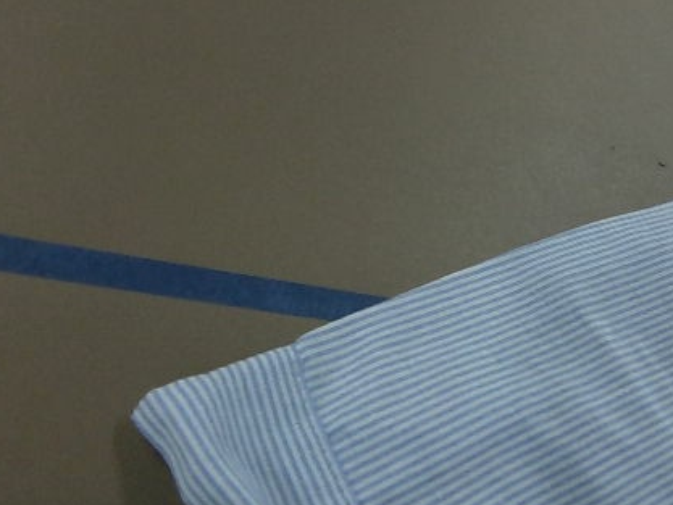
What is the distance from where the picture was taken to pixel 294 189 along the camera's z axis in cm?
22.3

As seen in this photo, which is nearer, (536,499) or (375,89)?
(536,499)

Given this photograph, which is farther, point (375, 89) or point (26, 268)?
point (375, 89)

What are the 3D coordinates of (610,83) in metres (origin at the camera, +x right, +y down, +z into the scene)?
(0.109, -0.067, 0.289)

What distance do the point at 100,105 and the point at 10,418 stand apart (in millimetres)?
92

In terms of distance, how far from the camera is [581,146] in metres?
0.267

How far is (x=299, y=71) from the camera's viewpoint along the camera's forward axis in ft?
0.809

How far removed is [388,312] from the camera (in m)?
0.209

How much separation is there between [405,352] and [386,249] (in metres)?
0.034

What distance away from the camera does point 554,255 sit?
0.774 feet

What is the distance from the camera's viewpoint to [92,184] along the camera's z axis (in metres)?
0.206

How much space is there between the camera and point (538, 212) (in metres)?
0.245

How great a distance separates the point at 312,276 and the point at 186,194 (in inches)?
1.65

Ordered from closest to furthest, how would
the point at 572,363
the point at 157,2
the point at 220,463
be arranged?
the point at 220,463 → the point at 572,363 → the point at 157,2

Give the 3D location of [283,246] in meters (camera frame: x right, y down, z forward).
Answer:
(-0.015, -0.002, 0.213)

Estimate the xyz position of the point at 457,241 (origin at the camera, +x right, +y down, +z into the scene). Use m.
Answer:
(0.037, -0.003, 0.230)

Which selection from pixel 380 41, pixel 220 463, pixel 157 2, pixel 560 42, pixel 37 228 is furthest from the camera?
pixel 560 42

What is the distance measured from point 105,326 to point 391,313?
7.4 centimetres

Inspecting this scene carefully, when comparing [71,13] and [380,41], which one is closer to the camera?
[71,13]

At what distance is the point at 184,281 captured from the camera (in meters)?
0.200

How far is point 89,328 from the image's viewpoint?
7.37 inches

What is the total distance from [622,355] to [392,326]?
74 mm

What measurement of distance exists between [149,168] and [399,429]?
9.9 cm
